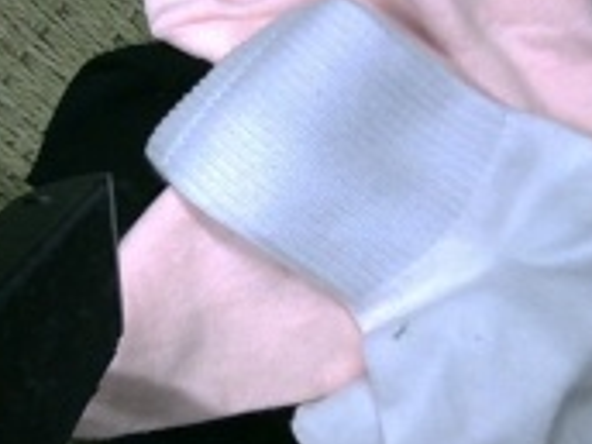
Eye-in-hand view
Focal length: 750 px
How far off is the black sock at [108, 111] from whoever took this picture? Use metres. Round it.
0.25 m.

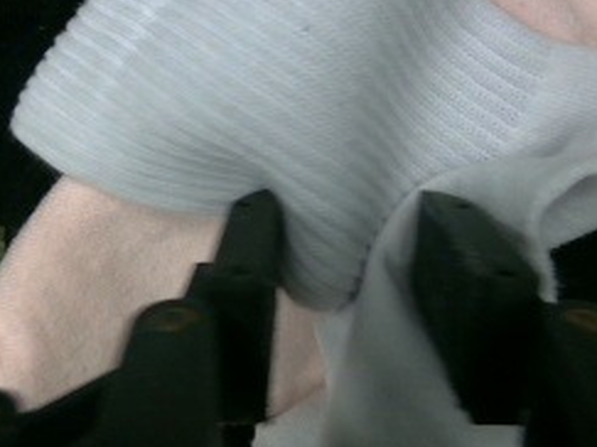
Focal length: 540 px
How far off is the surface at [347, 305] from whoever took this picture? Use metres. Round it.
0.10 m.

